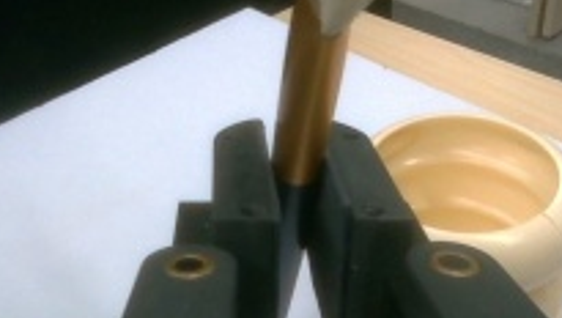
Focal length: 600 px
[request] Less than 900 mm from the camera: is that where the spot at 28,193 is? Yes or no?
[reply] Yes
[request] what is distance of the spot at 34,4 to the camera
In mm, please.
[reply] 1035 mm
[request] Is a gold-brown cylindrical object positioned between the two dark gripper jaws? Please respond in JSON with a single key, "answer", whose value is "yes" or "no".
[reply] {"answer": "yes"}
[request] I'd like to know the distance between the point at 311,94 and the spot at 426,256. In mm, please.
[reply] 28 mm
[request] is the point at 311,94 further away than 64 mm from cam
Yes or no?
[reply] Yes
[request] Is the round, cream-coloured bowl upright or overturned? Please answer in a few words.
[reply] Upright
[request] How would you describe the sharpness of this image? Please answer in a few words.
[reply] Soft and somewhat blurry
